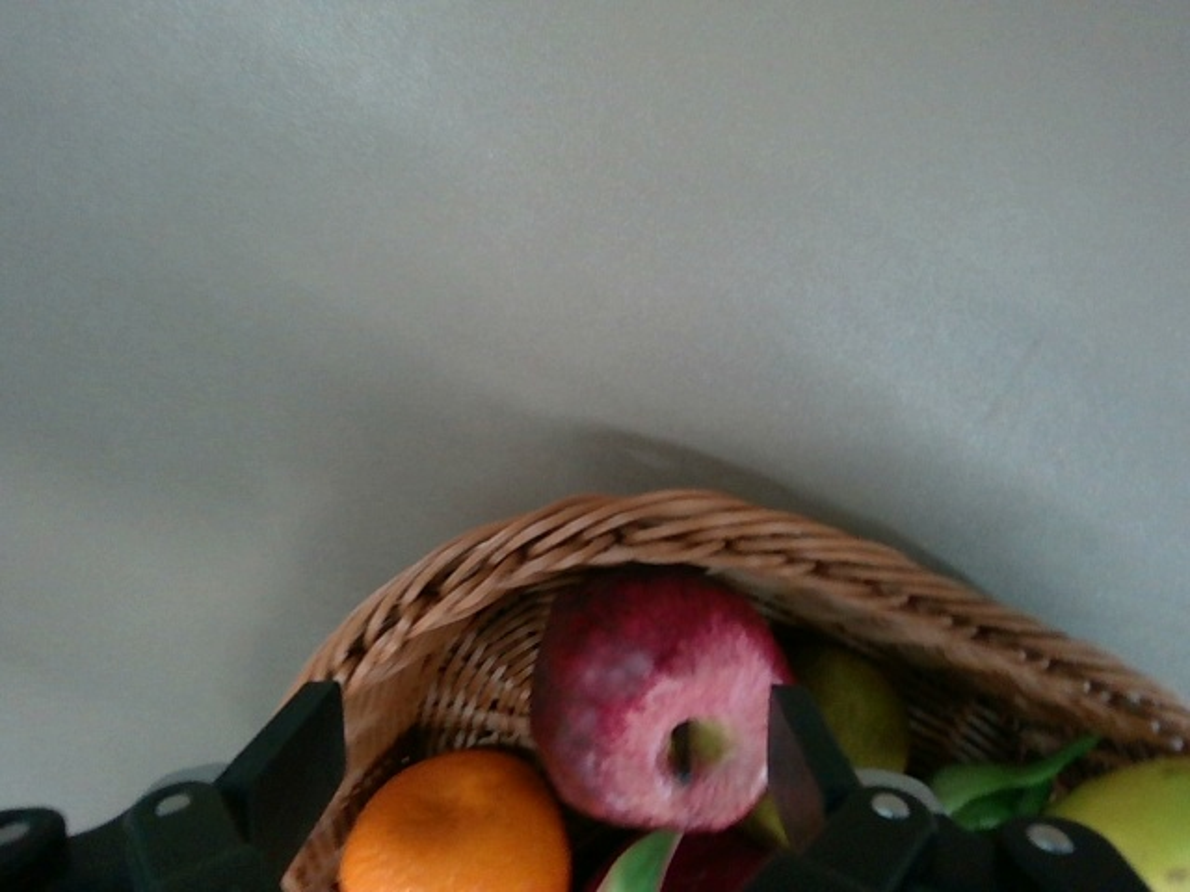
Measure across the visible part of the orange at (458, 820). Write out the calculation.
Actual span ≈ 6.5 cm
Endpoints: (356, 820), (562, 820)
Apparent span = 562 − 356 = 206 px
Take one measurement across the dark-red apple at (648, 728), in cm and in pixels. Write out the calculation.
Actual span ≈ 6.7 cm
Endpoints: (625, 825), (686, 572)
Apparent span = √((686 − 625)² + (825 − 572)²) = 260 px
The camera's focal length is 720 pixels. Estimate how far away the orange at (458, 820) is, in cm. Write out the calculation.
Distance from the camera = focal length × actual span ÷ apparent span = 720 × 6.5 ÷ 206 = 22.7 cm
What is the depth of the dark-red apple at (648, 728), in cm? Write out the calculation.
Distance from the camera = focal length × actual span ÷ apparent span = 720 × 6.7 ÷ 260 = 18.6 cm
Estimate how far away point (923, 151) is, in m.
0.226
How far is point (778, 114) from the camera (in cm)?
22.3
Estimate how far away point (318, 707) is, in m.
0.138
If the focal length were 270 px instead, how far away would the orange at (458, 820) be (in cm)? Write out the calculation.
Distance from the camera = focal length × actual span ÷ apparent span = 270 × 6.5 ÷ 206 = 8.5 cm
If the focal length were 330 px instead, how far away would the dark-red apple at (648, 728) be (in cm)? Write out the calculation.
Distance from the camera = focal length × actual span ÷ apparent span = 330 × 6.7 ÷ 260 = 8.5 cm
